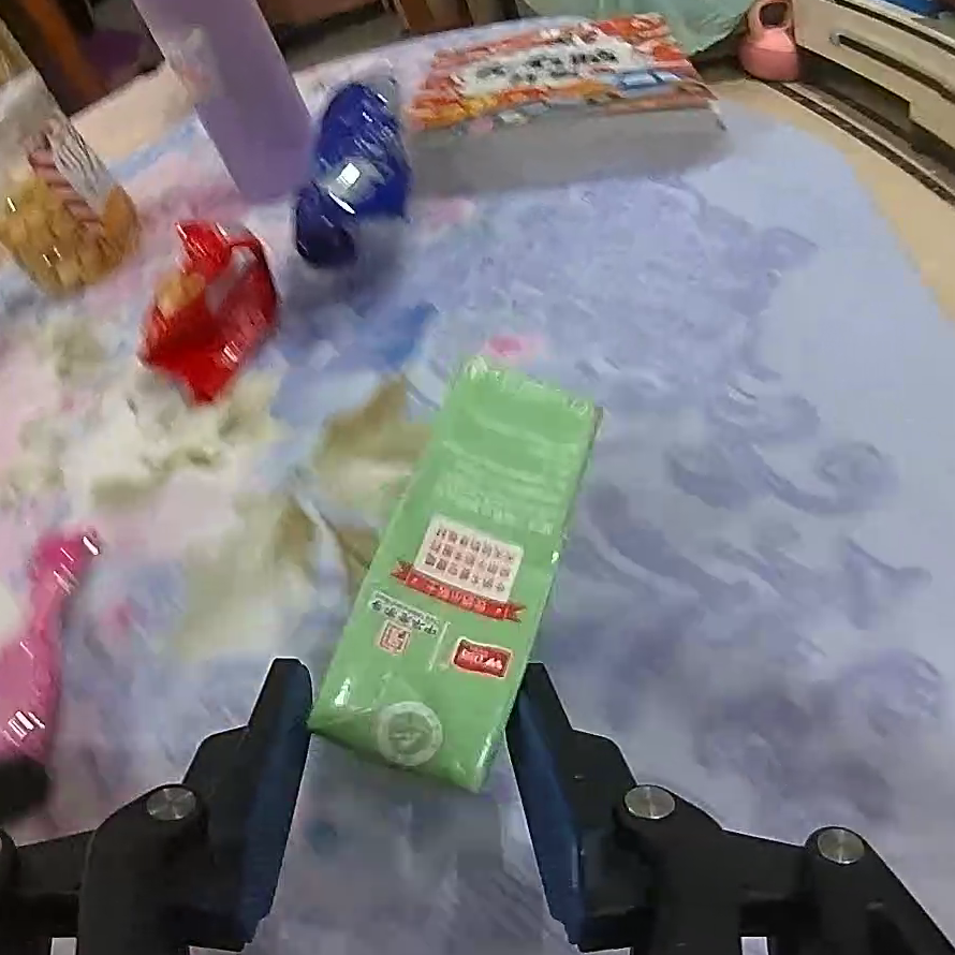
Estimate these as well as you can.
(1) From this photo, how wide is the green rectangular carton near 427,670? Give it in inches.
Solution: 1.2 in
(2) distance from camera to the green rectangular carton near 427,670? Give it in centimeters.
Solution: It's 10.6 cm away.
